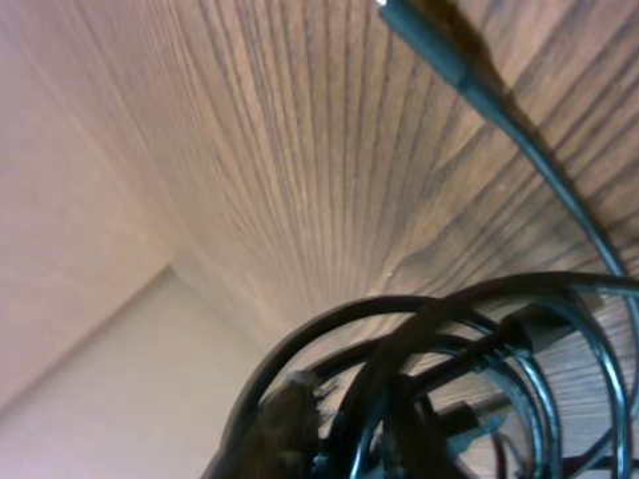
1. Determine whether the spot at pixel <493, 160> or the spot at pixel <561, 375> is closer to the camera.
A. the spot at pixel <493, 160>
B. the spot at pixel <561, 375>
A. the spot at pixel <493, 160>
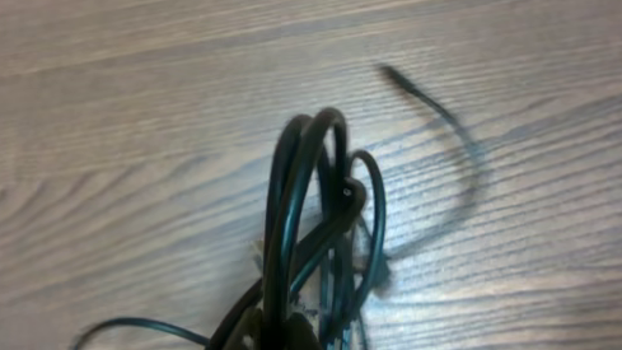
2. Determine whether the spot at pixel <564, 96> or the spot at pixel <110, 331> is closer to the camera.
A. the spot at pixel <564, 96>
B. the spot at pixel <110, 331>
B. the spot at pixel <110, 331>
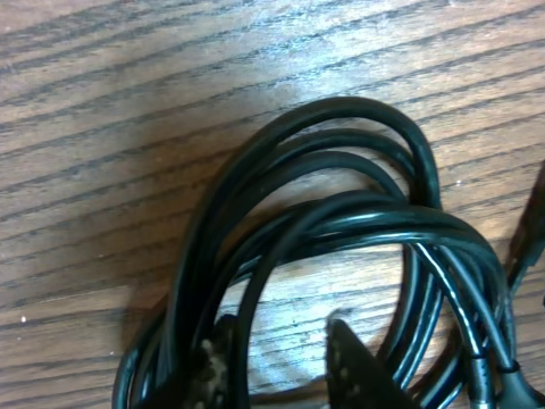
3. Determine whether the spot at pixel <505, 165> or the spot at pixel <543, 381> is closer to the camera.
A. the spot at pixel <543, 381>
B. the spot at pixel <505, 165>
B. the spot at pixel <505, 165>
